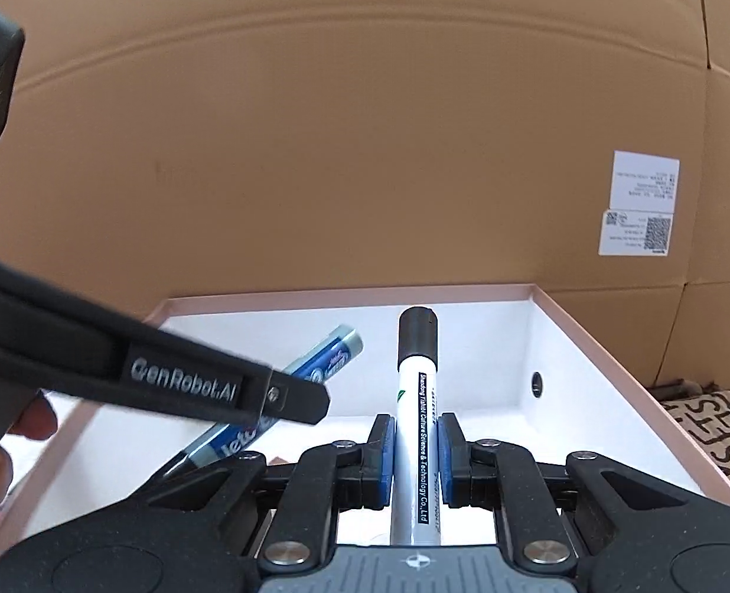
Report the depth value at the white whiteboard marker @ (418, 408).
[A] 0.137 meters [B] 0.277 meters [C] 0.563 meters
A
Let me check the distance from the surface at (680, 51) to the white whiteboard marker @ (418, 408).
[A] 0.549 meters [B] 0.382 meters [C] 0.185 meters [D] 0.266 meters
B
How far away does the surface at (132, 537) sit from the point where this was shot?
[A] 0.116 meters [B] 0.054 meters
B
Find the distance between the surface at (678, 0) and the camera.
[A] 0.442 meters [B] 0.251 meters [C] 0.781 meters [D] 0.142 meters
B
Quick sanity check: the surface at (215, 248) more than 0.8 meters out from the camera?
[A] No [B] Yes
A
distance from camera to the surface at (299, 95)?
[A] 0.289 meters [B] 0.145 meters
A
